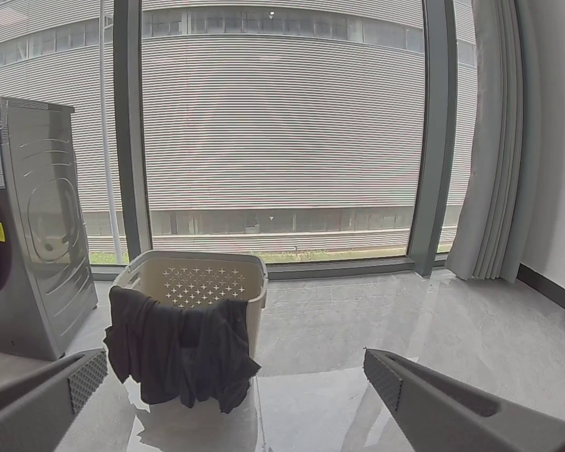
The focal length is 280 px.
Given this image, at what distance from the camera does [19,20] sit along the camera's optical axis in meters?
0.746

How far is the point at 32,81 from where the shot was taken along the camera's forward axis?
34.47 inches

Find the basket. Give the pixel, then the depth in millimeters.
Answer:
(194,284), 835 millimeters

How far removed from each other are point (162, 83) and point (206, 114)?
246 millimetres

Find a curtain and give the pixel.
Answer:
(487,124)

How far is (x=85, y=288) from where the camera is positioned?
2.948ft

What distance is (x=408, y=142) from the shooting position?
139.9 cm

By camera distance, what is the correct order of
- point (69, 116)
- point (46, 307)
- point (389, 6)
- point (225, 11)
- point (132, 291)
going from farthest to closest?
point (389, 6)
point (225, 11)
point (69, 116)
point (46, 307)
point (132, 291)

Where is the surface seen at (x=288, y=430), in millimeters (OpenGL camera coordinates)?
(34, -531, -632)

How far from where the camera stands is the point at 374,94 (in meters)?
1.277

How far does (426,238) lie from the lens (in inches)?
57.01

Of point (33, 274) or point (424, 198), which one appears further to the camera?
point (424, 198)

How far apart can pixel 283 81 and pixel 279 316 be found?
1029mm

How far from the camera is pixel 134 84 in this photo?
96.2cm

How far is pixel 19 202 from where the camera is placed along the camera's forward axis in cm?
52.4

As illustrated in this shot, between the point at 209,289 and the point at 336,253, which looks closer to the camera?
the point at 209,289

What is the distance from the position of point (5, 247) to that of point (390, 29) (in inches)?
71.39

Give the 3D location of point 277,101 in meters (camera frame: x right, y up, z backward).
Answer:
(-0.007, 0.566, -1.193)

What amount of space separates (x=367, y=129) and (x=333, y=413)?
120.8 centimetres
